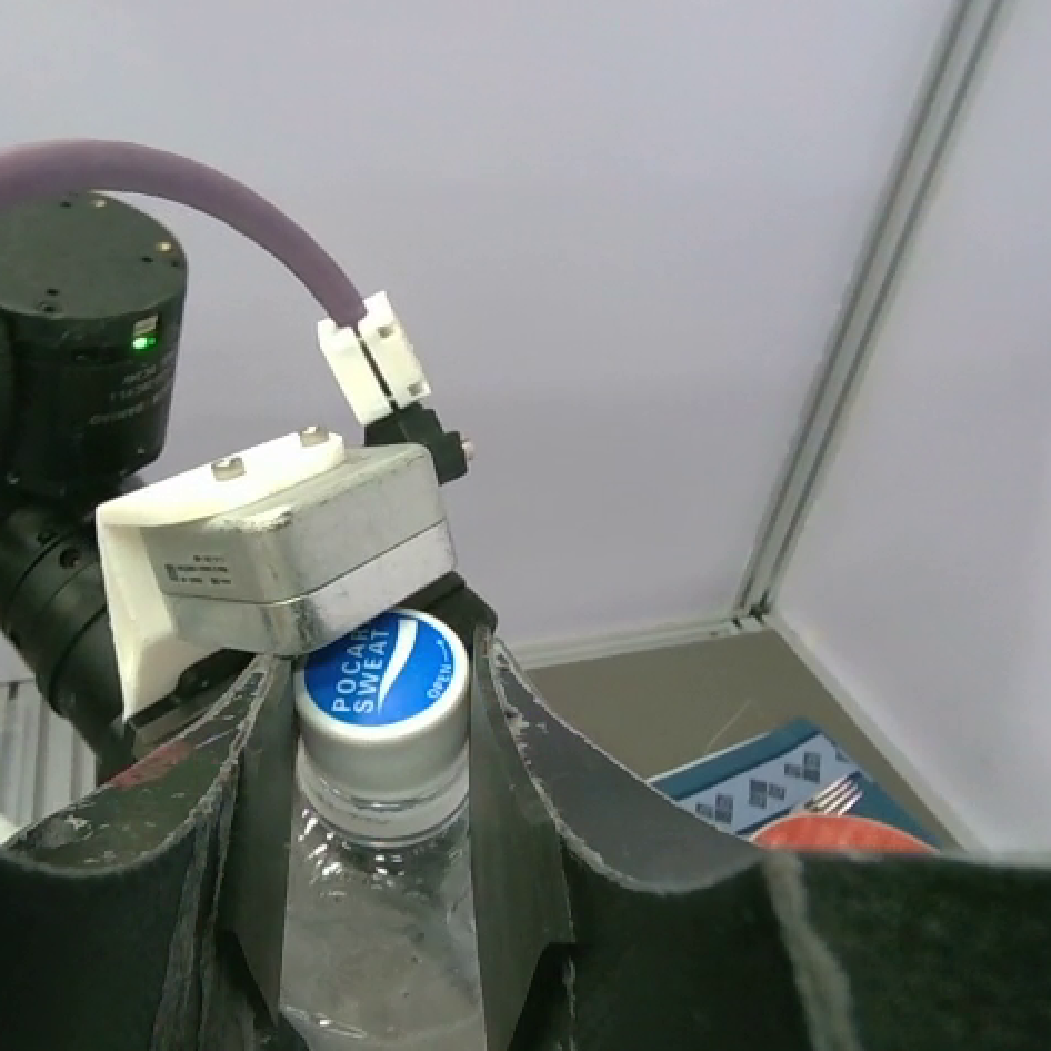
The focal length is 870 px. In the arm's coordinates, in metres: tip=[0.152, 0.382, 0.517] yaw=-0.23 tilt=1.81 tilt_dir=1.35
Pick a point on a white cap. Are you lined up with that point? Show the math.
White cap: pixel (385, 705)
Going straight down, the gripper lands at: (384, 658)
Offset right in the image ≈ -0.001 m
Offset up in the image ≈ -0.019 m
Image right, in the arm's axes = (cos(yaw), sin(yaw)) = (cos(-0.23), sin(-0.23)) = (0.974, -0.228)
Image up, in the arm's axes = (-sin(yaw), cos(yaw)) = (0.228, 0.974)
Move = offset right · image right + offset up · image up = -0.001 · (0.974, -0.228) + (-0.019) · (0.228, 0.974) = (-0.005, -0.018) m
New position = tip + move = (0.152, 0.382) + (-0.005, -0.018) = (0.147, 0.364) m
Distance to move = √((-0.005)² + (-0.018)²) = 0.019 m
Lined up (within 0.02 m)? 0.019 < 0.02, so yes
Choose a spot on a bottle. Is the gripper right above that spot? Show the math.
Bottle: pixel (378, 938)
Going straight down, the gripper lands at: (384, 658)
Offset right in the image ≈ 0.002 m
Offset up in the image ≈ -0.020 m
Image right, in the arm's axes = (cos(yaw), sin(yaw)) = (cos(-0.23), sin(-0.23)) = (0.974, -0.228)
Image up, in the arm's axes = (-sin(yaw), cos(yaw)) = (0.228, 0.974)
Move = offset right · image right + offset up · image up = 0.002 · (0.974, -0.228) + (-0.020) · (0.228, 0.974) = (-0.003, -0.020) m
New position = tip + move = (0.152, 0.382) + (-0.003, -0.020) = (0.149, 0.362) m
Distance to move = √((-0.003)² + (-0.020)²) = 0.02022 m
Lined up (within 0.02 m)? 0.02022 ≥ 0.02, so no
